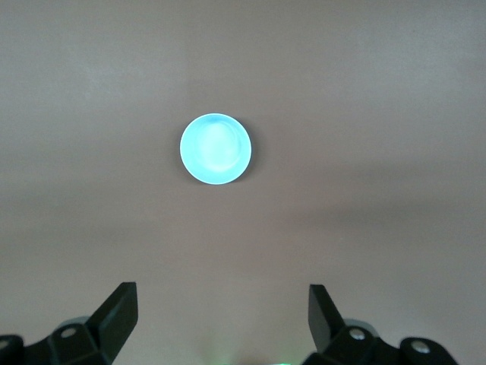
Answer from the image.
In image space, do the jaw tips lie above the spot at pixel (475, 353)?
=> Yes.
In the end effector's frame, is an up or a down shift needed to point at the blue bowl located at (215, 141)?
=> It's up.
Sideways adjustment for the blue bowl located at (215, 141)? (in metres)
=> Just about 0.039m left.
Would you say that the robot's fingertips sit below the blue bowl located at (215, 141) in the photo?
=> Yes.
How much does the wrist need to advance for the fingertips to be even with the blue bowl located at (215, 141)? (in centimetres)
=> 38.2cm from the fingertips.
